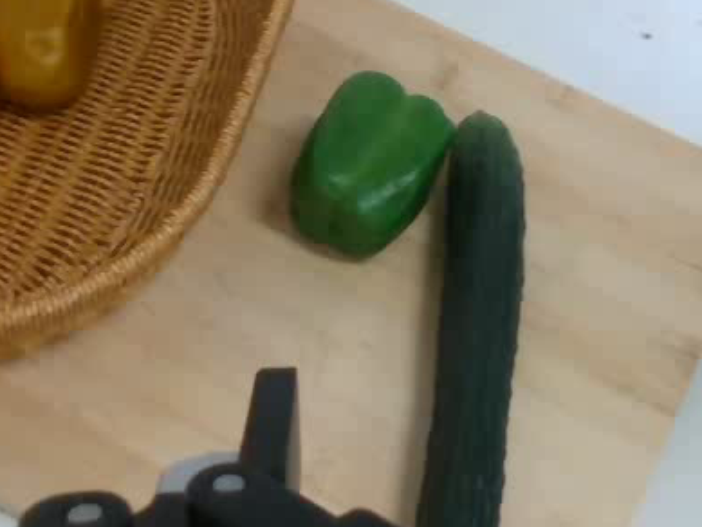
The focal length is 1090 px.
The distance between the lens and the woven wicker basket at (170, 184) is 22 in.
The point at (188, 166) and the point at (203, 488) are 17 in apart.
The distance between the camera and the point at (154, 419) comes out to 20 in.
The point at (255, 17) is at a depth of 24 in.
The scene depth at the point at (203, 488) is 5 in.
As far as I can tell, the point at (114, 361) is 20 in from the camera.
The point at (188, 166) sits 22 in from the camera.
